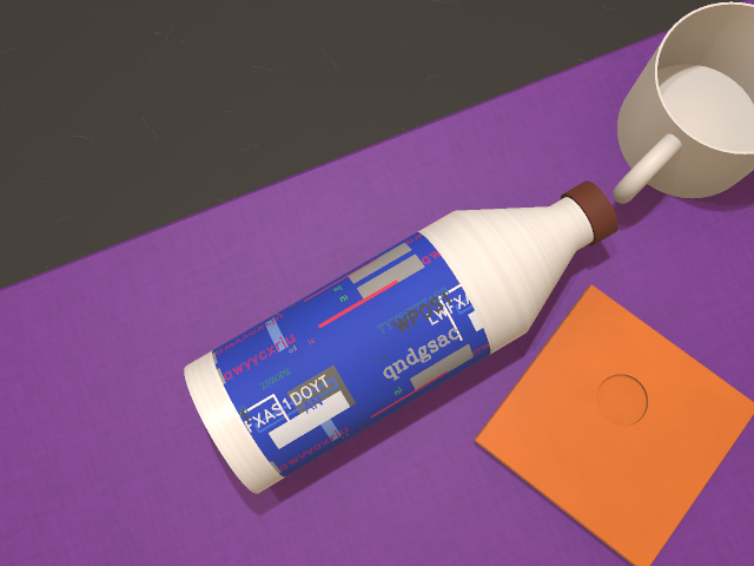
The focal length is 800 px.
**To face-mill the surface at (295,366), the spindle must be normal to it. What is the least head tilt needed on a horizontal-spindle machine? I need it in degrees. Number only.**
85

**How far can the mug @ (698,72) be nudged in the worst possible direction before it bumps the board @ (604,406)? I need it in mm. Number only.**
44

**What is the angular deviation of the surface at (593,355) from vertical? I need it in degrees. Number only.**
90

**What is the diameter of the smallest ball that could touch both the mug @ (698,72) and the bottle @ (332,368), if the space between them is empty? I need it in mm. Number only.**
10

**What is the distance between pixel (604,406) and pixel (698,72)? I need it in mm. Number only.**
195

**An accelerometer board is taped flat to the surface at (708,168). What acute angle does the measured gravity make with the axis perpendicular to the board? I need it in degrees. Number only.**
90

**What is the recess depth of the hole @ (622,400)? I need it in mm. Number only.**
3

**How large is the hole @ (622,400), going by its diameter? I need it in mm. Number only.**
26

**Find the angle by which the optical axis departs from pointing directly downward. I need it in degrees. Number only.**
12

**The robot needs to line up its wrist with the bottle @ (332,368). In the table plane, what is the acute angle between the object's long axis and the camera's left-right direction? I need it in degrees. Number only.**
30

